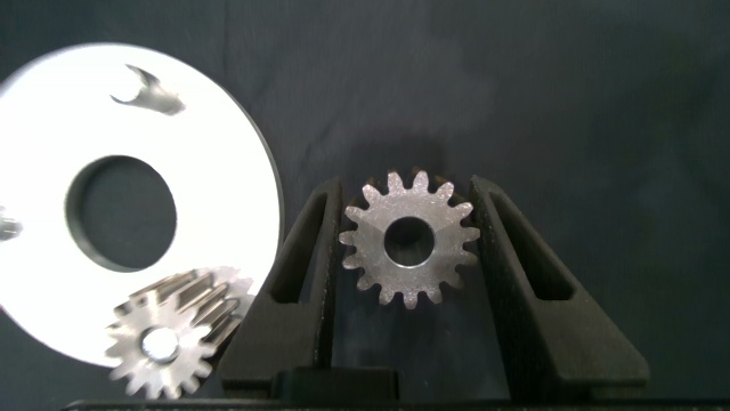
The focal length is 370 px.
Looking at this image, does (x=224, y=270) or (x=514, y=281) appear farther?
(x=224, y=270)

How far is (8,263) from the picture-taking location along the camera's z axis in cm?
16.3

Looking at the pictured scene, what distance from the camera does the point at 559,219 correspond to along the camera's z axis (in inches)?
6.15

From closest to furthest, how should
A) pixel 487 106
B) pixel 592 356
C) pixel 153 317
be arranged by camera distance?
pixel 592 356
pixel 153 317
pixel 487 106

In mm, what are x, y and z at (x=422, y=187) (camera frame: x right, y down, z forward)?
(14, -5, 102)

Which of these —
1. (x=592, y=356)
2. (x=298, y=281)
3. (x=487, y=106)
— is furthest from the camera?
(x=487, y=106)

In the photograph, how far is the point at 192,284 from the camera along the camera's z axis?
146 mm

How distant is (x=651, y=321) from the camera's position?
15.9 centimetres

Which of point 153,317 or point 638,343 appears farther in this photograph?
point 638,343

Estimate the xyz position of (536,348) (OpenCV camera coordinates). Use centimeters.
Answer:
(3.2, 2.7, 7.1)

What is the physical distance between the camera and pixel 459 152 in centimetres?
15.6

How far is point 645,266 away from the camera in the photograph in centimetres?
15.7

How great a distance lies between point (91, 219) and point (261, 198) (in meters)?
0.080

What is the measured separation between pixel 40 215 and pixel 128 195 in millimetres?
38

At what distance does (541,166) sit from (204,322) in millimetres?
147

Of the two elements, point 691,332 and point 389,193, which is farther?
point 691,332

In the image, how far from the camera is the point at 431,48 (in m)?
0.152

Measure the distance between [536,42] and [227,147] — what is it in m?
0.134

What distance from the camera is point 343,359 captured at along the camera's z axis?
0.546ft

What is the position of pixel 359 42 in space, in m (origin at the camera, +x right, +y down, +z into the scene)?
(-0.004, -0.068, 0.153)

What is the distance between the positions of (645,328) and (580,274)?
37 mm

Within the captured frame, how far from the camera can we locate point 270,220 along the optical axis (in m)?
0.157

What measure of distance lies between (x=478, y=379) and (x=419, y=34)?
151 mm
